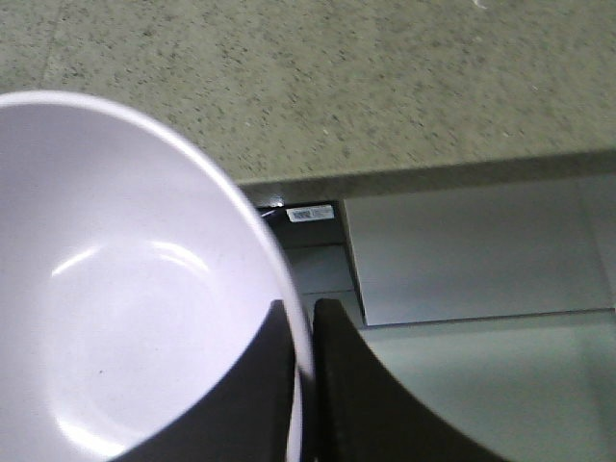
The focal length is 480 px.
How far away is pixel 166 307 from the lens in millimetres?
156

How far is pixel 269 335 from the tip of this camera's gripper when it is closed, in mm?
27

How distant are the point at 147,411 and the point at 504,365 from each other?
103.5 centimetres

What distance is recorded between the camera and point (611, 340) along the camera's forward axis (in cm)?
102.2

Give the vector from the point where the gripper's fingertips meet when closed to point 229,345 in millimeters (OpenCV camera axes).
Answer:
(-25, 11, 30)

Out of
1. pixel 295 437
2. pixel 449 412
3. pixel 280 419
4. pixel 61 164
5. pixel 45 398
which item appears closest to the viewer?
pixel 280 419

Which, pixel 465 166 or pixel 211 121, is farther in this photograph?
pixel 211 121

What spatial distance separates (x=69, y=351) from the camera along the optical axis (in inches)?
6.24

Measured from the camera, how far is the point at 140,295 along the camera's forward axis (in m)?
0.157

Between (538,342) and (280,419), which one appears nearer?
(280,419)

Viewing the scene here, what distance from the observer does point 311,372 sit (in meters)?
0.096

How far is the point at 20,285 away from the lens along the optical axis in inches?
6.14

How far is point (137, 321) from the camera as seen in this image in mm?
157

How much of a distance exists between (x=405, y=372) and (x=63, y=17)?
0.927 metres

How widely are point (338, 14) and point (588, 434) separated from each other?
98.6 centimetres

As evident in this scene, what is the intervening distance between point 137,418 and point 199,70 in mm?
292

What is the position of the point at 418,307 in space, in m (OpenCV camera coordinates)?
(0.192, 0.160, 0.832)

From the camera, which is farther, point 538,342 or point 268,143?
point 538,342

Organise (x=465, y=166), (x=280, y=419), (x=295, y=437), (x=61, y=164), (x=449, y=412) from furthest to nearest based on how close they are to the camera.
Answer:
(x=449, y=412) → (x=465, y=166) → (x=61, y=164) → (x=295, y=437) → (x=280, y=419)

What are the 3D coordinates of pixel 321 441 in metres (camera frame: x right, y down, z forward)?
(0.003, 0.043, 0.092)

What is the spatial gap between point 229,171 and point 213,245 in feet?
0.644

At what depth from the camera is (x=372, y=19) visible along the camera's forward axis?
1.231 feet

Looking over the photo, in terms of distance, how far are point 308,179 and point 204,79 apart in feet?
0.414

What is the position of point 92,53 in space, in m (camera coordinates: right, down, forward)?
(-0.183, -0.139, 0.407)

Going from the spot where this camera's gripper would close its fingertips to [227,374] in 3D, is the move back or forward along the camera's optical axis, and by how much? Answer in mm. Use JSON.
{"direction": "back", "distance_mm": 39}

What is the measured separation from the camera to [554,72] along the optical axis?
32.9cm

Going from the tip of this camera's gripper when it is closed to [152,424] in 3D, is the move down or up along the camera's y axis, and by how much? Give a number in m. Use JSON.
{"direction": "down", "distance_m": 0.037}
